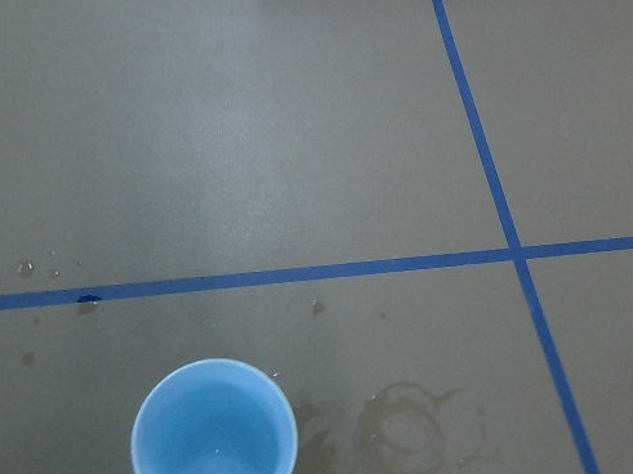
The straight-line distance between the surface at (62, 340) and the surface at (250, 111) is 21.9 centimetres.
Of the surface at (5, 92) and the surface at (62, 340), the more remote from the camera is the surface at (5, 92).
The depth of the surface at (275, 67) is 49.2 centimetres.
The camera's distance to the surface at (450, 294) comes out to 41.9 centimetres.
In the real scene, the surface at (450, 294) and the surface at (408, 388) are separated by 7.5 centimetres, point to point.
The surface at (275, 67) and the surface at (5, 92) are 20.9 centimetres apart.
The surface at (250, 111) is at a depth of 47.0 centimetres.
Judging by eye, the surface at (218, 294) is 39.9 centimetres from the camera.
